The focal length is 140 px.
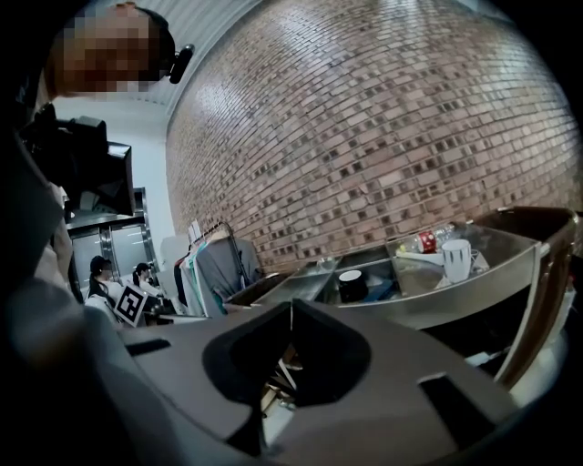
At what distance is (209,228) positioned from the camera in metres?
1.509

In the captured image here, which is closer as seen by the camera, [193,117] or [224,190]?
[224,190]

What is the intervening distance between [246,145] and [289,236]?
830 millimetres

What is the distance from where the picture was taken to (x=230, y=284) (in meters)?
0.884

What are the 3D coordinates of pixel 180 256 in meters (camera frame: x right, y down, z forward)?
(-1.766, 0.403, 1.834)

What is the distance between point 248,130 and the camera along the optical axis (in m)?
0.963

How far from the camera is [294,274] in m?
0.648

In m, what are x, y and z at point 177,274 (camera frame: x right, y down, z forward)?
(-1.191, 0.455, 1.157)

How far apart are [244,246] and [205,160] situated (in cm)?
121.2

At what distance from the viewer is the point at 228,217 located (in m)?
1.253

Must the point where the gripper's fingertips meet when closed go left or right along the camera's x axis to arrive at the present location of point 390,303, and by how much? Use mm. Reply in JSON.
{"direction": "right", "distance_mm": 186}

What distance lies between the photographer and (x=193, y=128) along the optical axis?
60.13 inches

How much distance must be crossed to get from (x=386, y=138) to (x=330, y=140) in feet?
0.981

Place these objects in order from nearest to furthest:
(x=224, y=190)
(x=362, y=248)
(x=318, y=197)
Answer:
(x=362, y=248)
(x=318, y=197)
(x=224, y=190)

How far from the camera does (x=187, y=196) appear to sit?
5.915ft

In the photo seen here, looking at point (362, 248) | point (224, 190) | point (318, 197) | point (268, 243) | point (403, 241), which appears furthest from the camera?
point (224, 190)

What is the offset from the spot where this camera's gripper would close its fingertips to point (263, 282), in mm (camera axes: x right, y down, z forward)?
(-168, 280, 736)

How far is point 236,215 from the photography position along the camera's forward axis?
1.177 metres

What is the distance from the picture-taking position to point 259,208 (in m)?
1.016

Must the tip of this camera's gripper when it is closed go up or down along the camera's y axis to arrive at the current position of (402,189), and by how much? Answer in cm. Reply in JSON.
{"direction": "up", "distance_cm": 25.1}

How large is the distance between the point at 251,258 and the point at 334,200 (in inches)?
30.05

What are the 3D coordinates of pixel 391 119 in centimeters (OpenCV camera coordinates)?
(50.7, -56.4, 48.2)

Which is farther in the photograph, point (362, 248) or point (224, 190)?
point (224, 190)

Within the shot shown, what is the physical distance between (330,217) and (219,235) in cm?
77.0

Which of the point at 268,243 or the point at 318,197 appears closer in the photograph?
the point at 318,197

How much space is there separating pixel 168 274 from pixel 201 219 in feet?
3.225

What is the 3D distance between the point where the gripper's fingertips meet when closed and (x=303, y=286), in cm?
49.6
